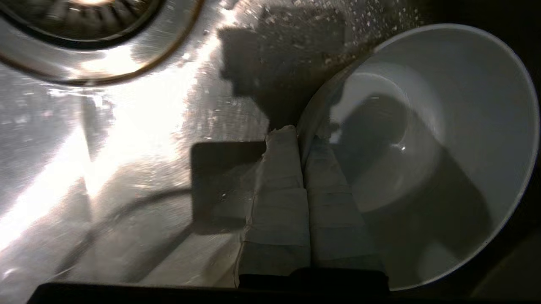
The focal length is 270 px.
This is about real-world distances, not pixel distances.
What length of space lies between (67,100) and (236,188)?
0.10 metres

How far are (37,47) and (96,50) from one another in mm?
26

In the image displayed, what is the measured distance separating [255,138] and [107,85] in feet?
0.28

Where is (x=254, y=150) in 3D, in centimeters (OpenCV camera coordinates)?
(-1.1, -0.1, 16.5)

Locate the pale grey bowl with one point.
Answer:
(444, 139)

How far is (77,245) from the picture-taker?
146mm

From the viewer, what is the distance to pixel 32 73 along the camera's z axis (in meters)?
0.13

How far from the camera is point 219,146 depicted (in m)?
0.16

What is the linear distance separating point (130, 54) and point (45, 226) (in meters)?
0.10

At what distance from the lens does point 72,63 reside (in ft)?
0.43

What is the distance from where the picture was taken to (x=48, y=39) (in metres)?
0.13

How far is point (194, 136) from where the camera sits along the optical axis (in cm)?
16.0

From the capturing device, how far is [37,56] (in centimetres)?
12.9

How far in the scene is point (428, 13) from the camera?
0.16m

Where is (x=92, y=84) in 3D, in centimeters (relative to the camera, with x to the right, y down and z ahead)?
(-9.1, -3.5, 13.7)
